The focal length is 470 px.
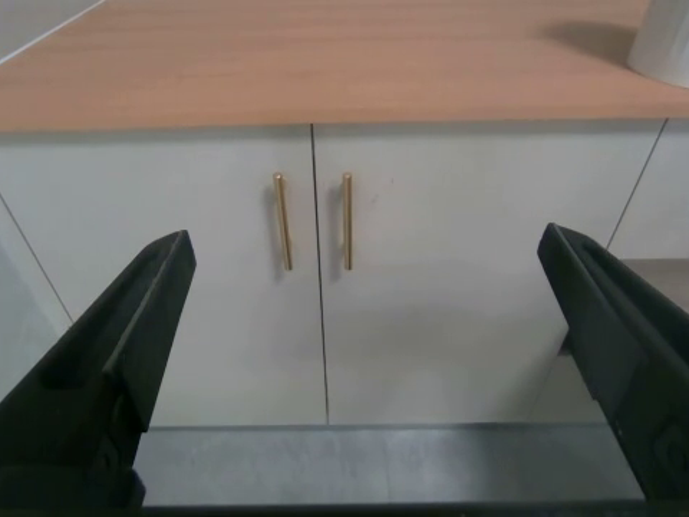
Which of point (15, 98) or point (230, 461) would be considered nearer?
point (15, 98)

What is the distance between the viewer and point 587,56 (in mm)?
639

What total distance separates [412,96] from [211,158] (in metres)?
0.240

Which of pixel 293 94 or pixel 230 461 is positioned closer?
pixel 293 94

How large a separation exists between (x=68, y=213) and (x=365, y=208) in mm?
382

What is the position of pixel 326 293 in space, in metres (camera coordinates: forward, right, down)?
(0.704, -0.028, 0.053)

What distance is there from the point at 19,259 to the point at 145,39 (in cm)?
38.5

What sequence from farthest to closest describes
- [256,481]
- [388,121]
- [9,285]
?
[256,481], [9,285], [388,121]

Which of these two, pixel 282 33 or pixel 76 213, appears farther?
pixel 282 33

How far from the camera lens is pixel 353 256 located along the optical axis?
65.5cm

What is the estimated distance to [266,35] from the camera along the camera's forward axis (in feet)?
2.421

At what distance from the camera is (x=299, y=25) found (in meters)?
0.789

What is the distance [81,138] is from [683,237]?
78.2 cm

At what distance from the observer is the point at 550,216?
61.1cm

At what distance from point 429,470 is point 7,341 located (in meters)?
0.829

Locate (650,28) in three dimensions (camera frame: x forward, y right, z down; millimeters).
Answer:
(539, 349, -262)

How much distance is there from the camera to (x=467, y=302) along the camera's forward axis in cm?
72.3

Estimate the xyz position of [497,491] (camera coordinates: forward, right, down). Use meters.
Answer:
(0.967, 0.316, 0.484)

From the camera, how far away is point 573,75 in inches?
22.98

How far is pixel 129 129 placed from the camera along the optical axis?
0.518m

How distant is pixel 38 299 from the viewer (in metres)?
0.698

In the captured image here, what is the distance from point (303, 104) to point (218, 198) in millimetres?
163

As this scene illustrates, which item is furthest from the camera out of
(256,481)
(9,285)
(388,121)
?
(256,481)
